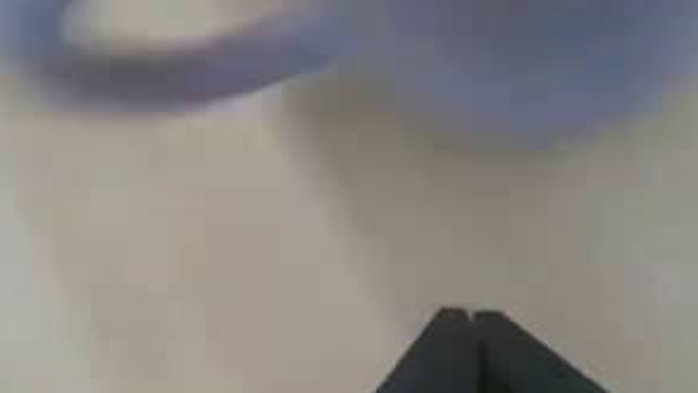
Q1. What's the distance from my viewpoint to the spot at pixel column 680, row 284?
A1. 292 mm

Q2. What's the distance from my viewpoint to the spot at pixel column 694, row 117?
A2. 300 mm

Q3. What's the distance from my viewpoint to the spot at pixel column 25, row 265?
A3. 363 mm

Q4. What's the distance from my viewpoint to the spot at pixel column 389, row 156?
A4. 328 mm

Q5. What's the distance from my viewpoint to the spot at pixel column 501, row 272?
A5. 310 mm

